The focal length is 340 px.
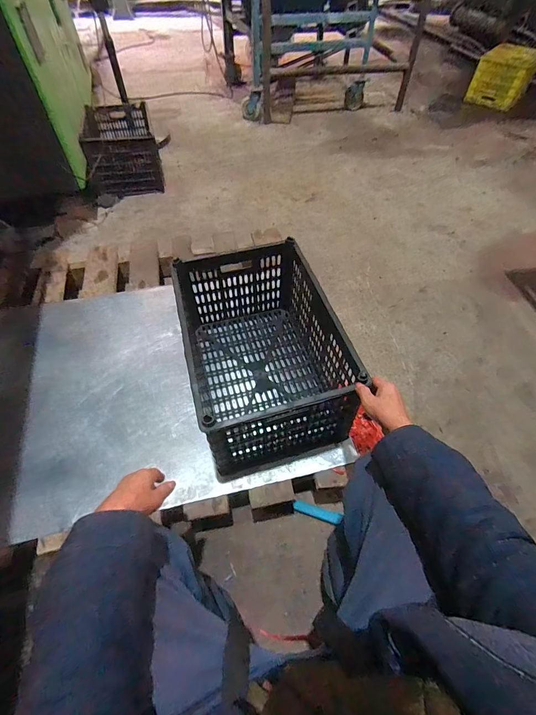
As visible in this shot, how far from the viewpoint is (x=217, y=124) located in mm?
2432

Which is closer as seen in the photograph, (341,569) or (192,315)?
(341,569)

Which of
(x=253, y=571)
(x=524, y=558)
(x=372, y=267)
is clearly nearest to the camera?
(x=524, y=558)

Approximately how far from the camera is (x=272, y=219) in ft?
5.593

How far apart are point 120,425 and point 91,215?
132.0 centimetres

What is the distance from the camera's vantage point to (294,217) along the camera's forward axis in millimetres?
1734

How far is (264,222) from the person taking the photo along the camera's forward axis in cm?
171.1

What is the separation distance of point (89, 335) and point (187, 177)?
4.254ft

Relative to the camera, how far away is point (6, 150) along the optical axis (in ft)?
4.758

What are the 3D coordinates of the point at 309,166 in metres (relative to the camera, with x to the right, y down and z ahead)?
(0.241, -1.119, 1.985)

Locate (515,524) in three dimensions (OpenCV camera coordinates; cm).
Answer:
(28.1, 19.0, 38.6)

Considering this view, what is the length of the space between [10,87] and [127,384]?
4.567ft

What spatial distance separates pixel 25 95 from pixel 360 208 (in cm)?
156.4

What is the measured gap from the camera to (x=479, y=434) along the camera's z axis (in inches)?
41.01

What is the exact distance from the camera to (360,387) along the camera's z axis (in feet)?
2.051

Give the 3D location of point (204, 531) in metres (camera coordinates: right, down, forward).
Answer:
(-0.161, 0.440, 0.858)

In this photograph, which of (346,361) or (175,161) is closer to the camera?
(346,361)

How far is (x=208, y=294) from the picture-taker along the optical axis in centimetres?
98.8

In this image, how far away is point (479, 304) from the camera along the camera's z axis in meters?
1.386

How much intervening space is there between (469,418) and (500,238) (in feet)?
3.854

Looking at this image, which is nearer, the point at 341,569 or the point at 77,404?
the point at 341,569

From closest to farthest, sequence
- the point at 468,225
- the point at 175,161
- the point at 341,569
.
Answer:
the point at 341,569 → the point at 468,225 → the point at 175,161

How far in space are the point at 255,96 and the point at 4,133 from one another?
160.0 cm
